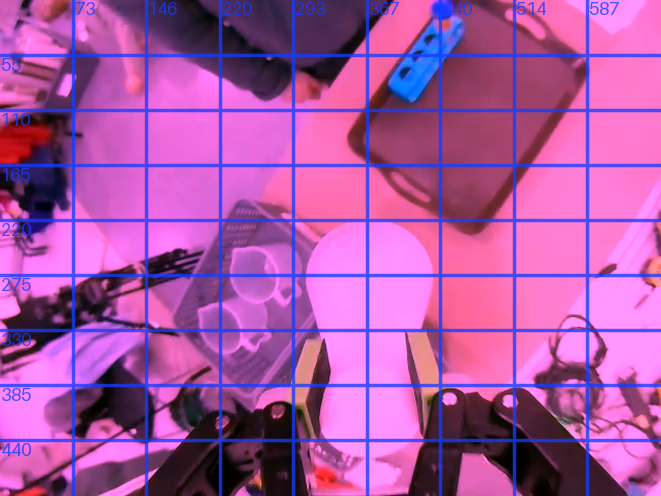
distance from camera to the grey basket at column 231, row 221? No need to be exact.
about 0.6 m
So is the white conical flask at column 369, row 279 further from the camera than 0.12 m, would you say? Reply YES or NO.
YES
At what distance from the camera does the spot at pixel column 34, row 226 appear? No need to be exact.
about 2.2 m
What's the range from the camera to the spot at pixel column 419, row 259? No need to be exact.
about 0.2 m
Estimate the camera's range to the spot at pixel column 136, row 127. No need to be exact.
about 2.0 m
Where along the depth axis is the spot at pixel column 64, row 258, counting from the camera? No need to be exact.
about 2.3 m
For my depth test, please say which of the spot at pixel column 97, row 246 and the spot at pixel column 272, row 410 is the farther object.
the spot at pixel column 97, row 246
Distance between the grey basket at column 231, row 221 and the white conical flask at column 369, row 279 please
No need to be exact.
about 0.5 m
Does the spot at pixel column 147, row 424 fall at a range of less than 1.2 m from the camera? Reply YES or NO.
NO
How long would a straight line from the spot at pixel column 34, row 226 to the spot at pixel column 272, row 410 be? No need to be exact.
about 3.1 m
